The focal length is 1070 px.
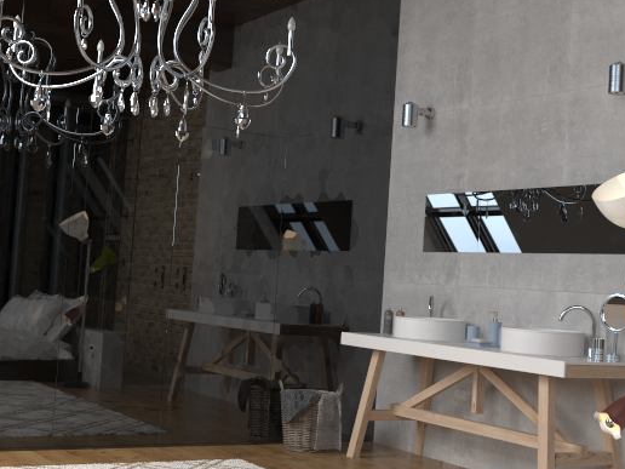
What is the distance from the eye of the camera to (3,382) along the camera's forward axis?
6146mm

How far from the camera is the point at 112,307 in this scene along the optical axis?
21.2 feet

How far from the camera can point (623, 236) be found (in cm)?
555

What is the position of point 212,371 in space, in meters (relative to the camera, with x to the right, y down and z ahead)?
(-0.63, 0.86, 6.80)

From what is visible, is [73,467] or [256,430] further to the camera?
[256,430]

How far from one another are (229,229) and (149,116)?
873 mm

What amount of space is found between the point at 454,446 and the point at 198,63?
2.87m

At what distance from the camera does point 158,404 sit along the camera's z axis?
260 inches

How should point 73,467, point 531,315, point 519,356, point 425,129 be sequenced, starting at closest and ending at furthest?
point 519,356 < point 73,467 < point 531,315 < point 425,129

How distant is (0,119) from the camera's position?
6148mm

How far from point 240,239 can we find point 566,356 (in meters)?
2.35

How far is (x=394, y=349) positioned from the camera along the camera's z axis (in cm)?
629

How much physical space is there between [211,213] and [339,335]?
1248mm

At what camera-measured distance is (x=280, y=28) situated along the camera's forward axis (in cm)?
706

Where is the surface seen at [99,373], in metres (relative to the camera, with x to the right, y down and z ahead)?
(-1.26, 0.83, 6.43)

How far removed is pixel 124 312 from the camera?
6.51 metres

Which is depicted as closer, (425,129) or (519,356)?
(519,356)

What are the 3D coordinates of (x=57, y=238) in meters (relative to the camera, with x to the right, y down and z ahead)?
(-1.48, 0.02, 6.31)

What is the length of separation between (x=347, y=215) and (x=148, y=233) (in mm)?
1437

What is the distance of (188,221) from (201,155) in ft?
1.38

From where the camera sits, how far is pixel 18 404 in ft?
20.3

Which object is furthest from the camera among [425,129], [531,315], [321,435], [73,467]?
[425,129]

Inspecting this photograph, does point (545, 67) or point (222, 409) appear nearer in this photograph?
point (545, 67)
